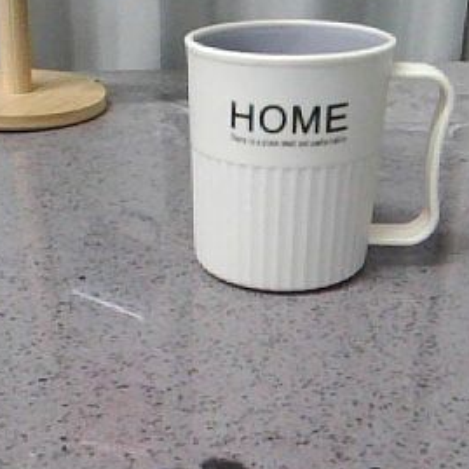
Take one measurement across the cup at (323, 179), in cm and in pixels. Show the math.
Physical size ≈ 11.1 cm
Endpoints: (316, 22), (328, 285)
Size in pixels = √((328 − 316)² + (285 − 22)²) = 263 px
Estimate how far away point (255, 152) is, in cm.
31.2
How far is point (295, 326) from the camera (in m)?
0.319
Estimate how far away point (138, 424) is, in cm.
26.3
